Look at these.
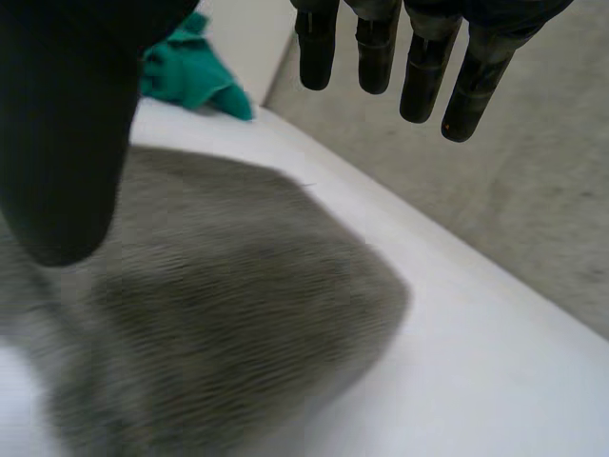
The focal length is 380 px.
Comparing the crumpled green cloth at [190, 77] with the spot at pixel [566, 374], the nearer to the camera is the spot at pixel [566, 374].
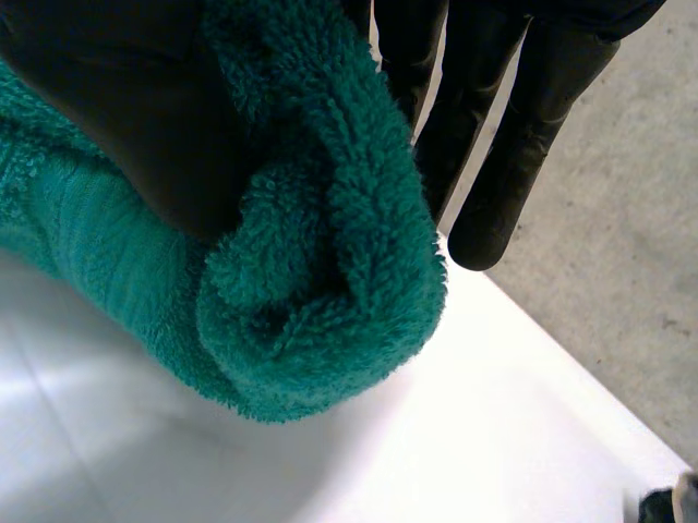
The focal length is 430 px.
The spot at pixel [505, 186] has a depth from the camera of 120 mm.
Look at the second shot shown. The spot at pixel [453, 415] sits 267 mm from the camera.
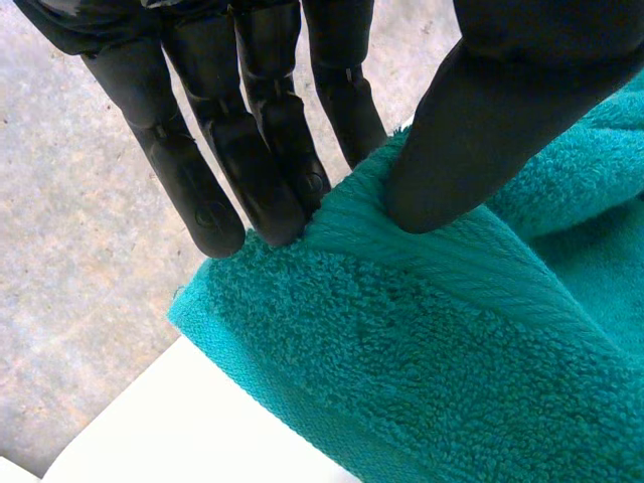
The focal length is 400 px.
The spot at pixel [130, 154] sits 573 mm from the camera.
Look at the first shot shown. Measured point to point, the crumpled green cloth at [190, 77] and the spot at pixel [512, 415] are 546 mm apart.
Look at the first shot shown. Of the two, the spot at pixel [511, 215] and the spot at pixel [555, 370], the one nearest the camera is the spot at pixel [555, 370].
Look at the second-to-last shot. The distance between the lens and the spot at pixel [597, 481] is 315 mm.
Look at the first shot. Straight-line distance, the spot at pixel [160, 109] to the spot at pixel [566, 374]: 572 mm.
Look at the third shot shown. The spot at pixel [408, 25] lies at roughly 743 mm from the camera.
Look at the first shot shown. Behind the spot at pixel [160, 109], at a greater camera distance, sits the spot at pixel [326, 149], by 331 mm.
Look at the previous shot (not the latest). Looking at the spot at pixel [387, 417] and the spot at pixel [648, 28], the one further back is the spot at pixel [648, 28].
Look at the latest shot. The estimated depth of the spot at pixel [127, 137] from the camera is 569 mm.
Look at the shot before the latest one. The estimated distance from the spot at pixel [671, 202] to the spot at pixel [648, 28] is 200 mm.
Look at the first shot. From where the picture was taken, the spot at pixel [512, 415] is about 264 mm away.
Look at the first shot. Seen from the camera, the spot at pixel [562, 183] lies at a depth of 586 mm.
